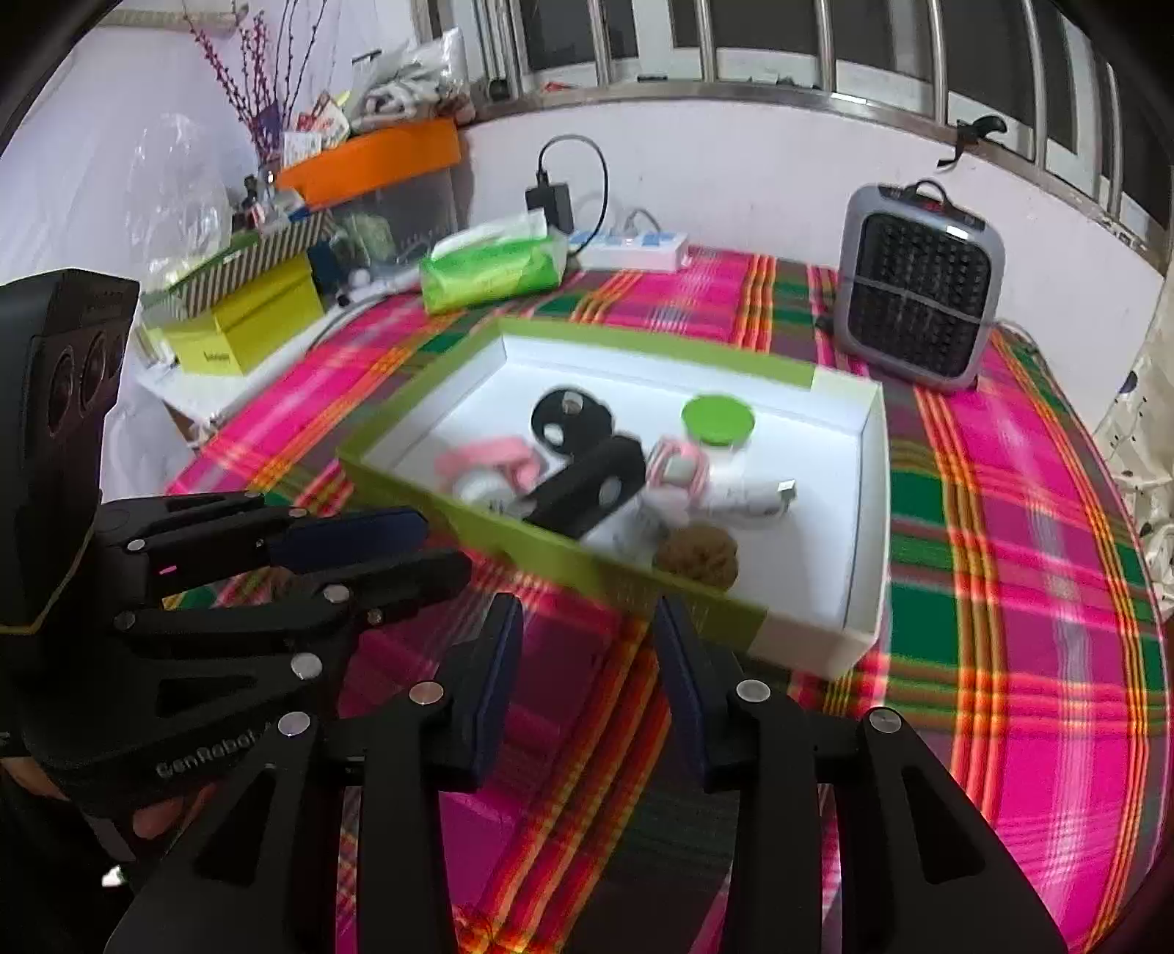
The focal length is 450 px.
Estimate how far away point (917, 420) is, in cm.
22.7
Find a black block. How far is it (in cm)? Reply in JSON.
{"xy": [588, 485], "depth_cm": 17.9}
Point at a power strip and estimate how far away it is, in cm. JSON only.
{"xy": [635, 250], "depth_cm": 40.8}
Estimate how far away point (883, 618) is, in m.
0.148
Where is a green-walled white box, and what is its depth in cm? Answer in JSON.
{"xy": [558, 547], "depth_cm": 15.1}
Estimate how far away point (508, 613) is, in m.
0.109
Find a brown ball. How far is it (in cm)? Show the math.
Location: (695, 555)
Opposite edges: (660, 539), (739, 566)
Size in the image = √((739 - 660)² + (566 - 539)²) = 83 px
Real size ≈ 3.0 cm
Depth = focal length × real size / size in the image = 450 × 3.0 / 83 = 16.3 cm
